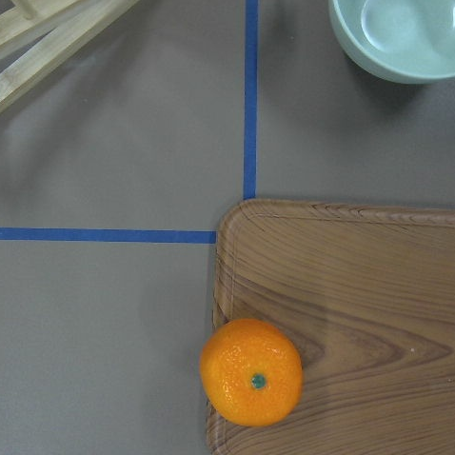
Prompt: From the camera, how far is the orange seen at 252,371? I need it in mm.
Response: The camera is 288 mm from the orange seen at 252,371.

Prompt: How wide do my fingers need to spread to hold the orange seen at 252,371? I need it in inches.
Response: 2.6 in, roughly.

